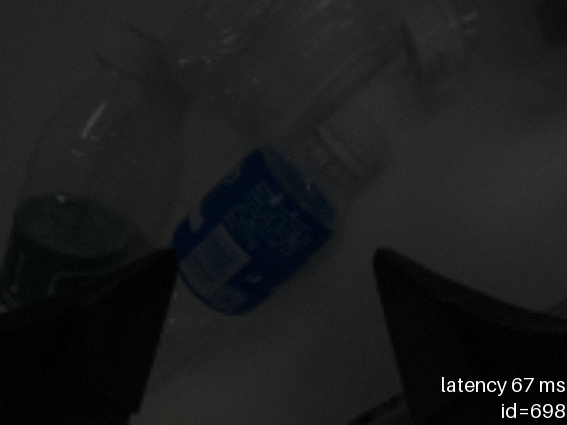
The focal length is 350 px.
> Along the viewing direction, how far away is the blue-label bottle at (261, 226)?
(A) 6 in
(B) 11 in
A
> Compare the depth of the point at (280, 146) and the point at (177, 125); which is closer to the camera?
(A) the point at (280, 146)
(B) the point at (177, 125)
A
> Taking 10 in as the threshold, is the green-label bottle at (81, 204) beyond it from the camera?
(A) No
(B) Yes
A
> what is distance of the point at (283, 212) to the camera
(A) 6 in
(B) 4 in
A
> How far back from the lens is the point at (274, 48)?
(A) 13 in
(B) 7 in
B
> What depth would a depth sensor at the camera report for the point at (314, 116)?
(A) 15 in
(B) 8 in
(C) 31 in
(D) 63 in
B
